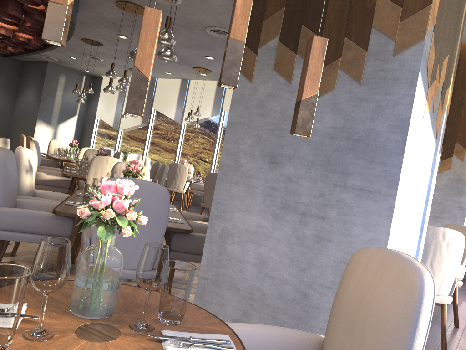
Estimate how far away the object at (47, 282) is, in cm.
102.8
